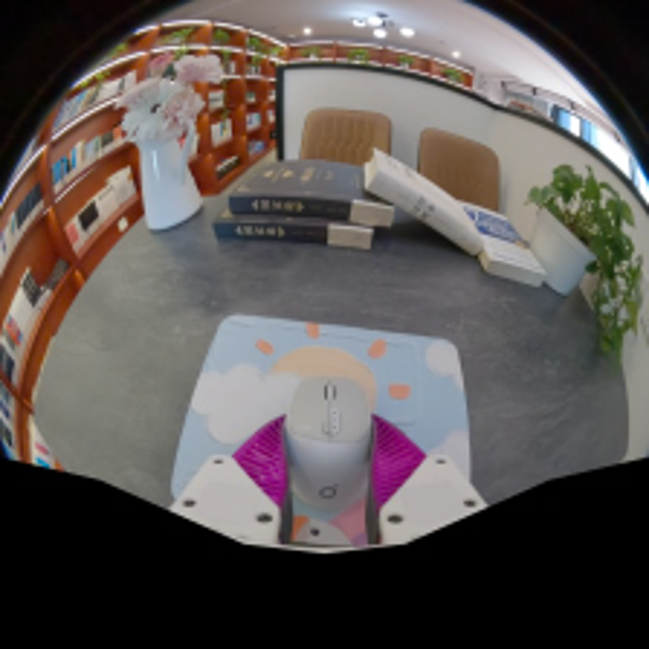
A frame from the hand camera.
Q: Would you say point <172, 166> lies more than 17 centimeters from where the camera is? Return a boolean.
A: true
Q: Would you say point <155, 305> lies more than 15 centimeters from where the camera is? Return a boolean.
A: true
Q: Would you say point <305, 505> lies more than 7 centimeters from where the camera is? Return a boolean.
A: true
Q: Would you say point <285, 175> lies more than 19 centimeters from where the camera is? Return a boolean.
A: true
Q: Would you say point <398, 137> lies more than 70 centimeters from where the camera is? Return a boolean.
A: true
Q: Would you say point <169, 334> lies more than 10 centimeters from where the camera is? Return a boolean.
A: true
